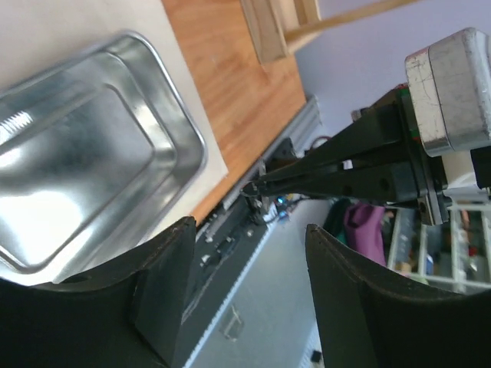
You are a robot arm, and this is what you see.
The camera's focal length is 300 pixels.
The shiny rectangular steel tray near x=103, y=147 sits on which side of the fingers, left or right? left
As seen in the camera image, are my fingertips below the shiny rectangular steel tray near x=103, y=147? yes
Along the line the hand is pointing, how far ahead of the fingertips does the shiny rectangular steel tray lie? around 13.1cm
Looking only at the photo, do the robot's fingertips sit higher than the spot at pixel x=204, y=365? yes
